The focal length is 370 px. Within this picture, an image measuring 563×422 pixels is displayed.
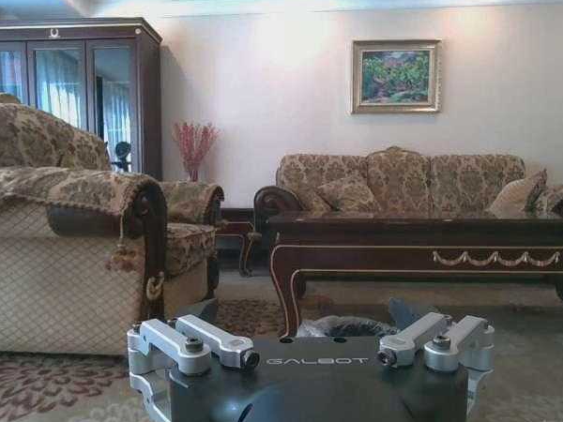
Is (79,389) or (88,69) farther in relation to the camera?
(88,69)

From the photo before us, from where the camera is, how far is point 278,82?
3.589 metres

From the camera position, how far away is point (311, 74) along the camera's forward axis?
11.694 feet

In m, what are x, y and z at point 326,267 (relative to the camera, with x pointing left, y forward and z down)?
(-0.174, 1.434, 0.221)

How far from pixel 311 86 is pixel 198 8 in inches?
52.78

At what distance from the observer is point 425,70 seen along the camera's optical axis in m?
3.475

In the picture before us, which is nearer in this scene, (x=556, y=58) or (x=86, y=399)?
(x=86, y=399)

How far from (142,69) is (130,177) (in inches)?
99.06

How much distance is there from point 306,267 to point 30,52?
340.2 centimetres

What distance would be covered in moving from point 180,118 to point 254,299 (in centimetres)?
222.8

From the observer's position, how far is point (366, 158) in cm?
330.4

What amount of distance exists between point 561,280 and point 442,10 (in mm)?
2655

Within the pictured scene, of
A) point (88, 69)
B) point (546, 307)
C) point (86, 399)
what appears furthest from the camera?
point (88, 69)

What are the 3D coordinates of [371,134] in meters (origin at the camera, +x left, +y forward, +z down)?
(-0.856, 3.542, -0.729)

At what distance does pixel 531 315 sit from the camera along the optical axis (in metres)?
1.854

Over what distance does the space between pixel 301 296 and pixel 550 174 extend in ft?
9.205

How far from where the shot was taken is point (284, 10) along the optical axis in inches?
140.42

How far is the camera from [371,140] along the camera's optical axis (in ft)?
11.626

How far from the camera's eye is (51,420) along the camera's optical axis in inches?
39.00

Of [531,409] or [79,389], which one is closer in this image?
[531,409]

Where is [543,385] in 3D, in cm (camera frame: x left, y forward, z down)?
(-83.9, 114.8, 56.0)

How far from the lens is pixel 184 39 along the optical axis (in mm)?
3640

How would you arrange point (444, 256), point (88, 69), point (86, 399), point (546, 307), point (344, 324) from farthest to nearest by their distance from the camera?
point (88, 69) → point (546, 307) → point (444, 256) → point (86, 399) → point (344, 324)
